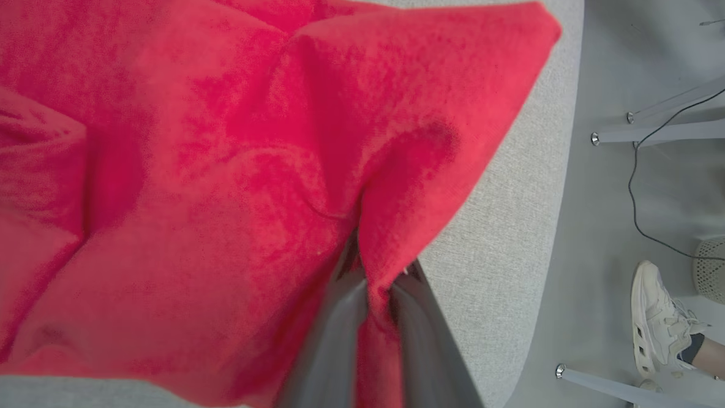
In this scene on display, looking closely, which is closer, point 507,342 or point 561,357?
point 507,342

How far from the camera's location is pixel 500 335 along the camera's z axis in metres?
0.215

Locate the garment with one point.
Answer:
(220, 170)

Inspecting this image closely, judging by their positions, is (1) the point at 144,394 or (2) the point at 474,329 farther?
(2) the point at 474,329

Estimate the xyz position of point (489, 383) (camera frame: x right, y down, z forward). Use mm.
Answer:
(91, 129, 211)

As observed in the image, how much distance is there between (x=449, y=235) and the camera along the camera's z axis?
195mm

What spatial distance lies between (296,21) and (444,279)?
0.539 ft

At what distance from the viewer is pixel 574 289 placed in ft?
3.352

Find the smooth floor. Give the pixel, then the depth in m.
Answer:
(605,201), 1.000 m

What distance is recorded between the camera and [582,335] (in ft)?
3.412

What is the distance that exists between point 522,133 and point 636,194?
1244mm

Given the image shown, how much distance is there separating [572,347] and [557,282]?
0.817 ft

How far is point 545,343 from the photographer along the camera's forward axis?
96.4cm

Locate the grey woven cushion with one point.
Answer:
(513,231)

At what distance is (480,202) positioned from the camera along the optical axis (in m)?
0.205

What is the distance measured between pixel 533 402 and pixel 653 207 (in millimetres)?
850

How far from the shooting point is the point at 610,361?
3.598 ft

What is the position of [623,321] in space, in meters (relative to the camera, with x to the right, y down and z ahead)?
(1.022, 0.463, 1.130)

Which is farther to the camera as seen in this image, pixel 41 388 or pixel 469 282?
pixel 469 282

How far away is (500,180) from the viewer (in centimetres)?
21.2
